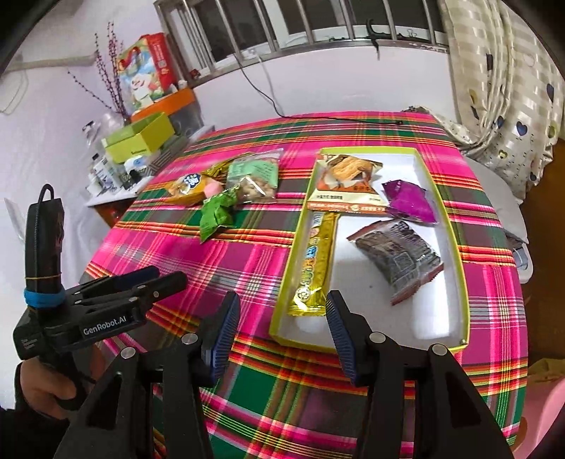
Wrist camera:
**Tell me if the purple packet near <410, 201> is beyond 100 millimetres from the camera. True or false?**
true

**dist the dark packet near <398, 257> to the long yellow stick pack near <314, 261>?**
~74 millimetres

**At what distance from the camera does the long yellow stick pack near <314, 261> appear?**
It's 193 millimetres away.

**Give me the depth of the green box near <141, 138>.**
Approximately 531 millimetres.

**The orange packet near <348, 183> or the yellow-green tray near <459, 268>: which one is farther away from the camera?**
The more distant is the orange packet.

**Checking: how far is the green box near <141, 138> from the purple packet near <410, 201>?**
Around 731 millimetres, point to point.

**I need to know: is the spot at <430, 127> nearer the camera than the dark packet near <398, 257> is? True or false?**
false

